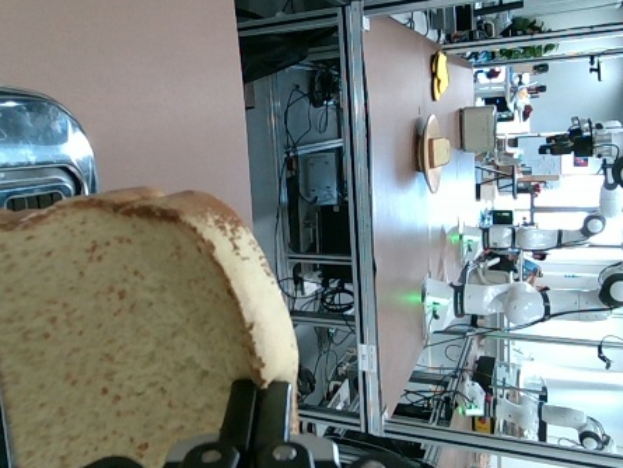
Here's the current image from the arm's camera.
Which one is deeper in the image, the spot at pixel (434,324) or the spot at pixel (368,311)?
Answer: The spot at pixel (434,324)
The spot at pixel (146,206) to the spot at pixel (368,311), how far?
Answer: 142 cm
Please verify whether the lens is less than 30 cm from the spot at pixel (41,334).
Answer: Yes
